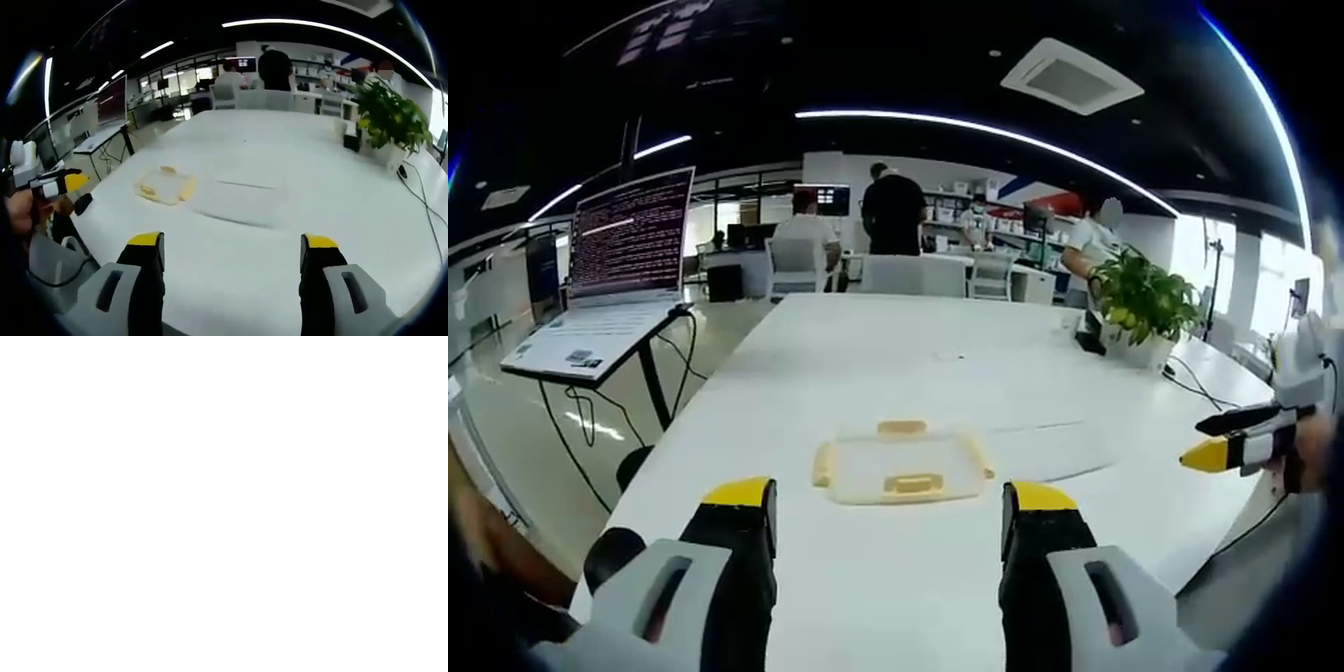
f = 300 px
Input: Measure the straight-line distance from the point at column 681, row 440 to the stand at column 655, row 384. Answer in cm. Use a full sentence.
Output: Between the point at column 681, row 440 and the stand at column 655, row 384, the distance is 35.2 cm.
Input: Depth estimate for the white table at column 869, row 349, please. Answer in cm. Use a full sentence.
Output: Measured from the camera, the white table at column 869, row 349 is 64.8 cm away.
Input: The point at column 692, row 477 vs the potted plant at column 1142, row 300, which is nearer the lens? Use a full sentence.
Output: From the camera's viewpoint, the closer of the point at column 692, row 477 and the potted plant at column 1142, row 300 is the point at column 692, row 477.
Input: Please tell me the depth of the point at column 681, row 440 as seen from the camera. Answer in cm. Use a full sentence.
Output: Relative to the camera, the point at column 681, row 440 sits at a depth of 32.1 cm.
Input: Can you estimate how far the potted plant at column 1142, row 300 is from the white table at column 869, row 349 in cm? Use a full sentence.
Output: The distance of the white table at column 869, row 349 from the potted plant at column 1142, row 300 is about 73.3 cm.
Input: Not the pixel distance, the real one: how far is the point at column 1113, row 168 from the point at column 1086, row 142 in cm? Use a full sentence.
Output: The segment joining the point at column 1113, row 168 and the point at column 1086, row 142 has a length of 91.4 cm.
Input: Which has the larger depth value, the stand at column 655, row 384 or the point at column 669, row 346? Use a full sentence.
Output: Comparing how far the stand at column 655, row 384 and the point at column 669, row 346 are from the camera, the farther is the point at column 669, row 346.
